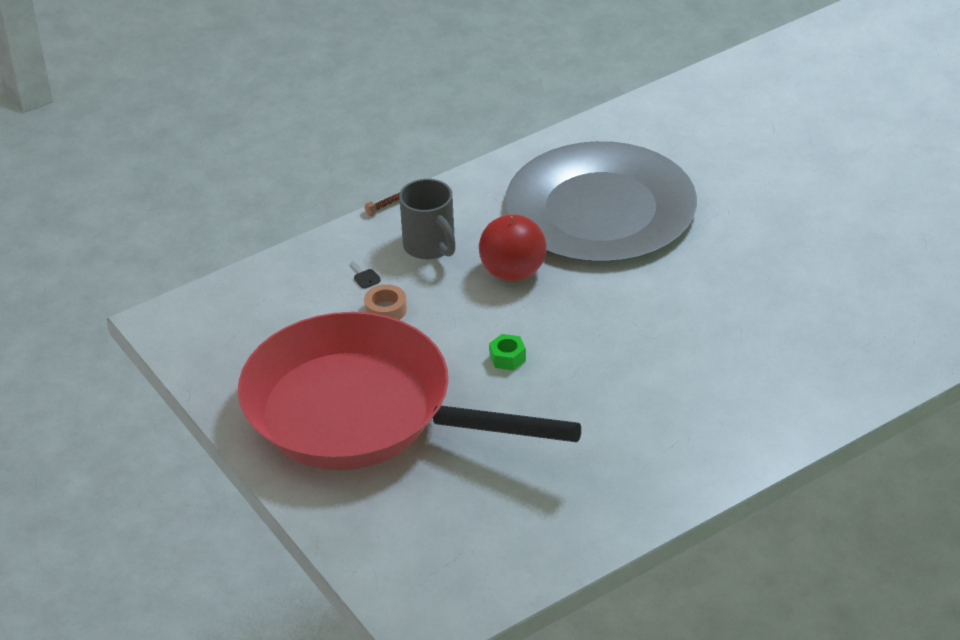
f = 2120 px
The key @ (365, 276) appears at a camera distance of 2.61 metres.
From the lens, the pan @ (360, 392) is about 2.46 metres away.
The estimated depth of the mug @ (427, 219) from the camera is 2.60 metres.
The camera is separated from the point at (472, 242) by 2.66 metres.
